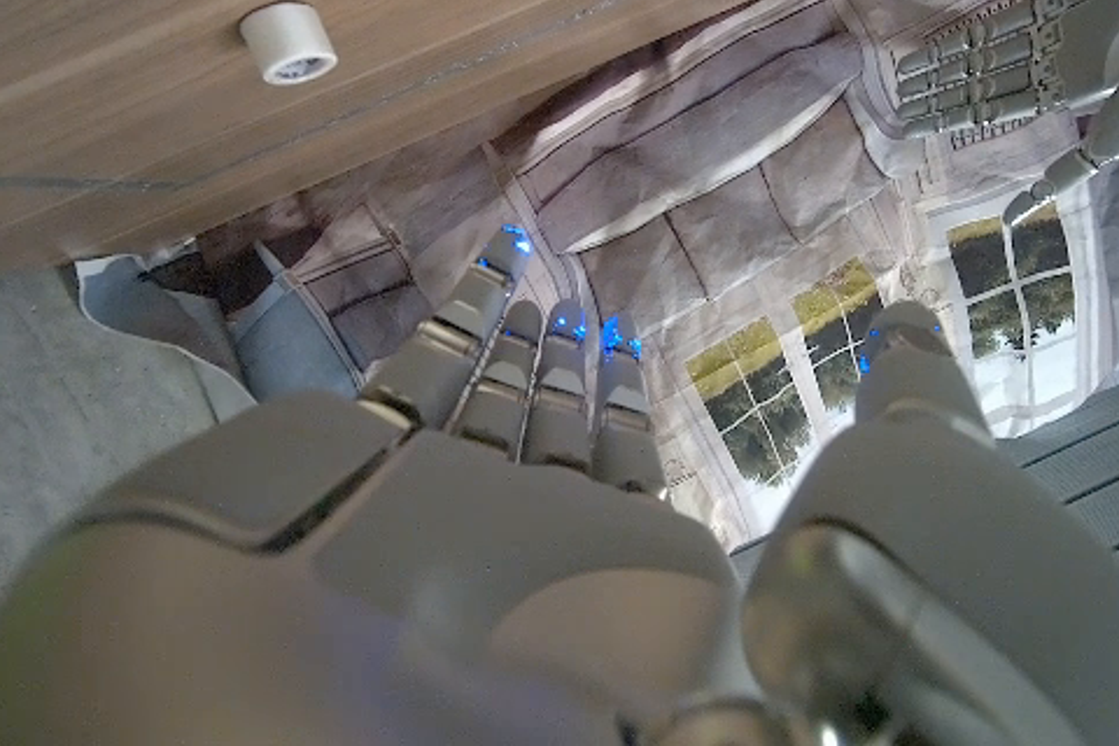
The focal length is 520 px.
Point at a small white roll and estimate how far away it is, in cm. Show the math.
Position in the image: (285, 33)
Edges: (254, 60), (323, 25)
Apparent size = sqrt((323 - 254)**2 + (60 - 25)**2) = 77 px
Real size ~ 4.0 cm
Depth = focal length * real size / apparent size = 520 * 4.0 / 77 = 27.0 cm
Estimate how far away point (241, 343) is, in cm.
75.4
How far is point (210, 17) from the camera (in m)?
0.263
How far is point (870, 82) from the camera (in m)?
0.810
